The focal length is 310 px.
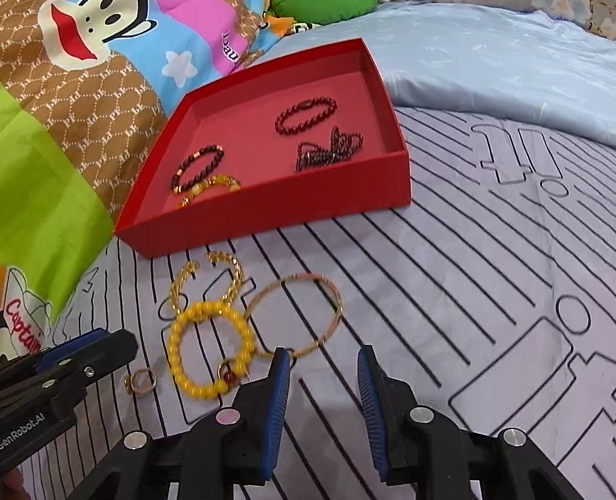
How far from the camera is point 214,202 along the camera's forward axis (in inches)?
8.14

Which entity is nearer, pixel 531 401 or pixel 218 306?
pixel 531 401

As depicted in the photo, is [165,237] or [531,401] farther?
[165,237]

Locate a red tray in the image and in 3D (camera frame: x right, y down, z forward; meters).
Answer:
[271,205], at (-0.025, -0.030, 0.211)

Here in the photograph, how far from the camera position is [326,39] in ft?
1.777

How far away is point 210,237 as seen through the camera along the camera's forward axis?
24.0 centimetres

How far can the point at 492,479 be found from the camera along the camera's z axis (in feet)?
0.173

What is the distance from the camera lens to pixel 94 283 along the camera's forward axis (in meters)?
0.264

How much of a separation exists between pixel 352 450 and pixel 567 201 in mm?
231

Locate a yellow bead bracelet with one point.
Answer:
(209,348)

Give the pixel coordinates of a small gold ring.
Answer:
(140, 380)

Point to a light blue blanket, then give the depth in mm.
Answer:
(546, 75), 275 mm

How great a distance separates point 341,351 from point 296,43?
65.5 cm

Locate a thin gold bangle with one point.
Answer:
[297, 313]

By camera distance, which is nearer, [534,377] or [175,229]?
[534,377]

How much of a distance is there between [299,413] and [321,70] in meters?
0.369

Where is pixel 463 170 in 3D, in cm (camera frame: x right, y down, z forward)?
(12.5, -6.8, 22.7)

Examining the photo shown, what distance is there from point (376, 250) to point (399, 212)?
1.47 inches

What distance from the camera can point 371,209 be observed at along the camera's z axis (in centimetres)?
21.5

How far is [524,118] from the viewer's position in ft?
0.823

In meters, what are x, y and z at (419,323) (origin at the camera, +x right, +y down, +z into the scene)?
(0.059, 0.038, 0.154)

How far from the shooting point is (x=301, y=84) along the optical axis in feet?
1.183
